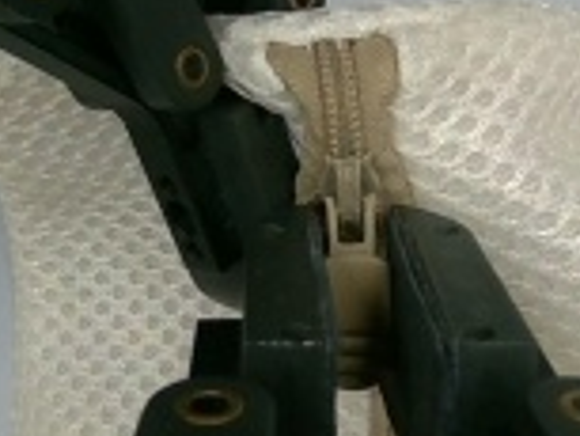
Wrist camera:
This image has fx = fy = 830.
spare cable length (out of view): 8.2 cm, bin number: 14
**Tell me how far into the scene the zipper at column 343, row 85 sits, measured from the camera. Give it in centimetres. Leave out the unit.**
8.8

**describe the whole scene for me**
A dark gripper is holding the tan pull tab of a zipper between its two jaws. The short beige zipper strip sits on white mesh fabric with a honeycomb-like texture. Dark linkage parts with brass-colored rings are visible around the edges.

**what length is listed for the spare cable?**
8.2 cm

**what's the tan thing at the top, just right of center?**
a piece of zipper

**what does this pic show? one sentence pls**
A dark gripper has its jaws around the pull tab of a beige zipper on white mesh fabric.

